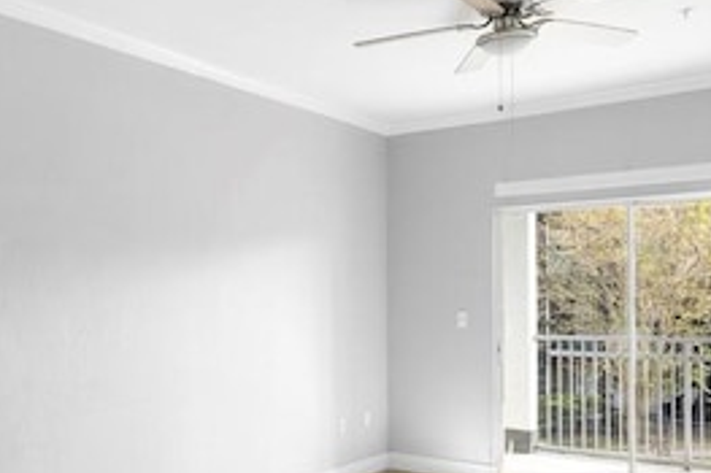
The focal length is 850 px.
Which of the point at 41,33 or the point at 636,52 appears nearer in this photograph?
the point at 41,33

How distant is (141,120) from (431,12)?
5.19 feet

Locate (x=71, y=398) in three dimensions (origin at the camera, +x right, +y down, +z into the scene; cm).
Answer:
(-140, 79, 396)

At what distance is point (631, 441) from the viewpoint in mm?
5822

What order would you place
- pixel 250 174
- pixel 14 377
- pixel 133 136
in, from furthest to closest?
pixel 250 174
pixel 133 136
pixel 14 377

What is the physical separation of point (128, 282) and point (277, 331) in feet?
4.56

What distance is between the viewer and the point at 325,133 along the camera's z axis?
6.13 m

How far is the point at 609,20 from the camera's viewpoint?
4.55 meters

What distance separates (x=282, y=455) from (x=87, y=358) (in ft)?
6.19

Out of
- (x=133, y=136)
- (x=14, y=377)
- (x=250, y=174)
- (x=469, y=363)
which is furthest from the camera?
(x=469, y=363)

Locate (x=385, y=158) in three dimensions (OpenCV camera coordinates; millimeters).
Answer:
(196, -592, 6826)

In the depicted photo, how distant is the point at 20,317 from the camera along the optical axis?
3.71 meters

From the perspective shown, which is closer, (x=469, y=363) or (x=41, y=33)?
(x=41, y=33)

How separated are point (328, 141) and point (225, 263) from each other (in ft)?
4.84

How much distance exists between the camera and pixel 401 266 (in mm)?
6694

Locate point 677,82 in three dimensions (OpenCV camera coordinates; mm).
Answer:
(1947, -925, 5724)

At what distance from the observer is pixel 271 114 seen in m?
5.61

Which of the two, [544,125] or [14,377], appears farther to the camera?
[544,125]

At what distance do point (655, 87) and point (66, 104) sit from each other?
371 centimetres

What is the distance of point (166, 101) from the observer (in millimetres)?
4729

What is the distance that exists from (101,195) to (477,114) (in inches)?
122

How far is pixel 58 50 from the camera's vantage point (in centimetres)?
405

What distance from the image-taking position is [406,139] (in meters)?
6.73
